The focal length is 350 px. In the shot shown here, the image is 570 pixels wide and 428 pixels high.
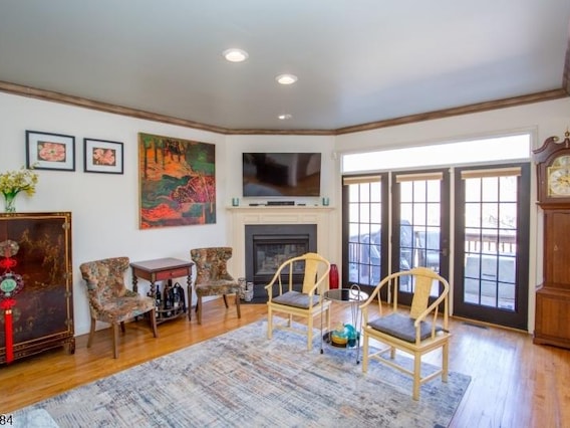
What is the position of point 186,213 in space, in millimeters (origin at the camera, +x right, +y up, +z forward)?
(-1436, 8, 5019)

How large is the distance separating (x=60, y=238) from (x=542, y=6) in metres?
4.29

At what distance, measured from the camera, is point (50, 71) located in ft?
10.2

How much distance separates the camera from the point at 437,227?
4.74 m

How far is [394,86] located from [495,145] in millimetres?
1652

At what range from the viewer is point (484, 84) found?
355 centimetres

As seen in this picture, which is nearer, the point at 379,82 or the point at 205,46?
the point at 205,46

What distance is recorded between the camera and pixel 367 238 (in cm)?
540

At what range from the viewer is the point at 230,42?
257 cm

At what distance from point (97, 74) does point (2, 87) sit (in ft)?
3.41

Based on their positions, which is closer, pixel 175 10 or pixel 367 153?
pixel 175 10

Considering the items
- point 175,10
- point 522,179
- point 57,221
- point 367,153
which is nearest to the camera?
point 175,10

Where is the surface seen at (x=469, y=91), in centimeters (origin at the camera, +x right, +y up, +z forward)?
(199, 132, 377)

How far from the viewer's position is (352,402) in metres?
2.66

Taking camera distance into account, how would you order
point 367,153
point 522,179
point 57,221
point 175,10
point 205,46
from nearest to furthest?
point 175,10 → point 205,46 → point 57,221 → point 522,179 → point 367,153

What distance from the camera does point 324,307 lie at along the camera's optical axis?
12.3 feet

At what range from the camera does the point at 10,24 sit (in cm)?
231

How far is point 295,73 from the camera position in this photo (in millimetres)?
3177

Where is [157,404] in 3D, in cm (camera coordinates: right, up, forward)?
(-97, -145, 263)

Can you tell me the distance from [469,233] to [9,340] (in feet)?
16.7

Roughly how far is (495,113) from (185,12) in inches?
147

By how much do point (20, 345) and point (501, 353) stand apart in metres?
4.65

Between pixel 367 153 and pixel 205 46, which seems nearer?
pixel 205 46
